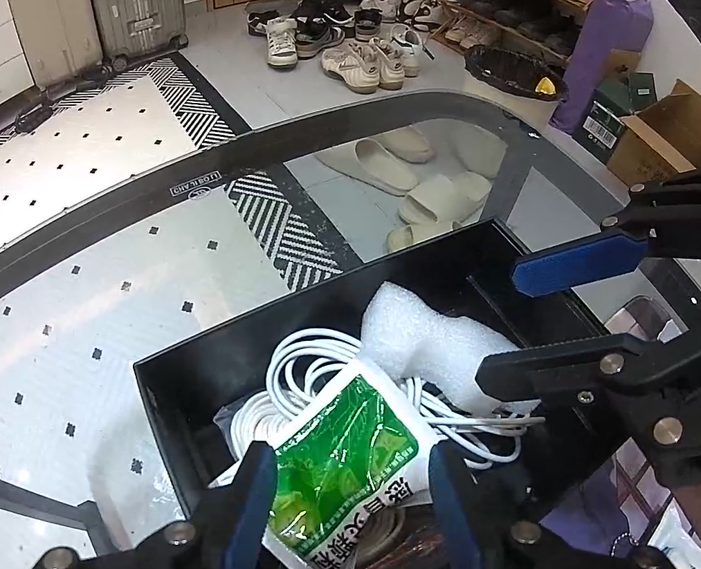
Q: What's the camera depth reading for the surface at <223, 283>?
A: approx. 0.782m
Q: how far between the surface at <273, 341> and the surface at <634, 202>
A: approx. 0.169m
Q: depth of the surface at <373, 16>
A: approx. 1.504m
Q: whats closer to the camera the surface at <596, 104> or the surface at <326, 403>
A: the surface at <326, 403>
Q: Determine whether the surface at <366, 11> or the surface at <634, 202> is closer to the camera.
A: the surface at <634, 202>
